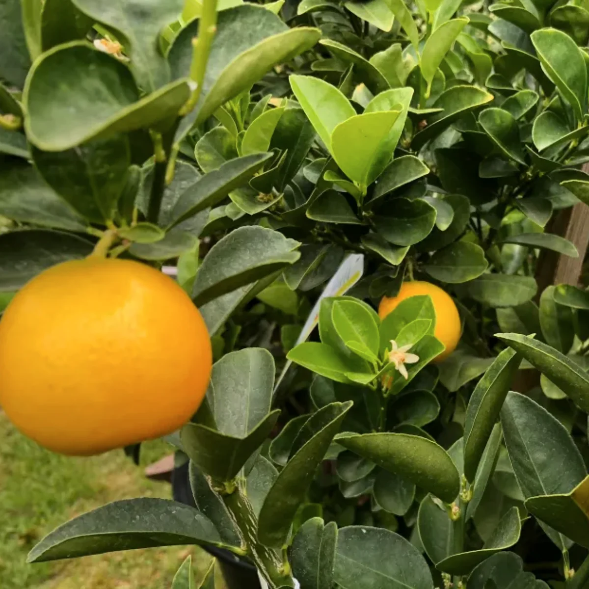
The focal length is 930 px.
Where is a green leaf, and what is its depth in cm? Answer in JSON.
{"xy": [126, 529], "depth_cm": 34.4}
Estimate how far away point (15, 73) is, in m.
0.294
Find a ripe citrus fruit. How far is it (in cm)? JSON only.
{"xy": [440, 307], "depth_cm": 46.1}
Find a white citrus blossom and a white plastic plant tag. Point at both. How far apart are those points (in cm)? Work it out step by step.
White citrus blossom: pixel (401, 357), depth ~ 41.9 cm
White plastic plant tag: pixel (330, 290), depth ~ 46.0 cm
Difference across the image ~ 4.3 cm
Depth difference = 46.0 - 41.9 = 4.1 cm
Distance = sqrt(difference across the image**2 + depth difference**2) = sqrt(4.3**2 + 4.1**2) = 5.9 cm
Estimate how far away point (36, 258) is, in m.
0.303
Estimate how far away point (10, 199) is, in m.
0.295
